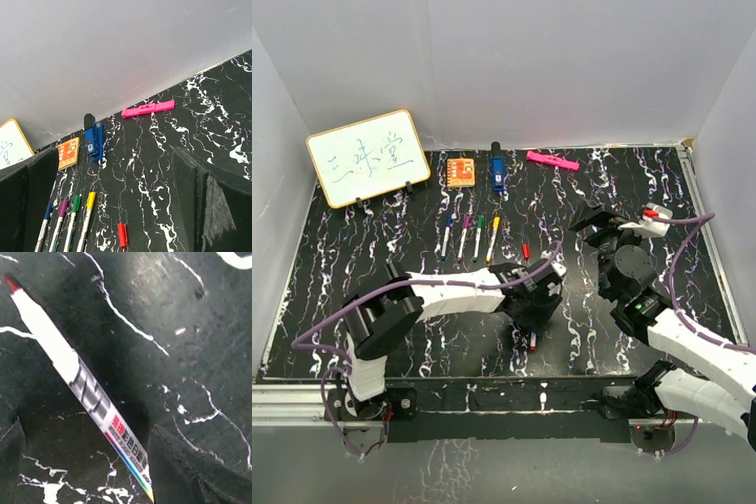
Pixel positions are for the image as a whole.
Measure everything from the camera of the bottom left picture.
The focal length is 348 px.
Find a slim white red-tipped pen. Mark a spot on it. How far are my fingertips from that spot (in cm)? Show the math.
Where the fingertips would meet: at (82, 429), depth ≈ 14.9 cm
Slim white red-tipped pen: at (75, 382), depth ≈ 13.3 cm
Forward = object depth − fingertip depth = 13.3 − 14.9 = -1.6 cm
Right of the fingertips ≈ -0.2 cm
Down from the fingertips ≈ -2.0 cm
Distance = √(forward² + right² + down²) = √((-1.6)² + (-0.2)² + (-2.0)²) = 2.6 cm
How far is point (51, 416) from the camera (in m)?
0.147
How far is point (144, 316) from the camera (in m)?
0.132
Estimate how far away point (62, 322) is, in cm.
13.0
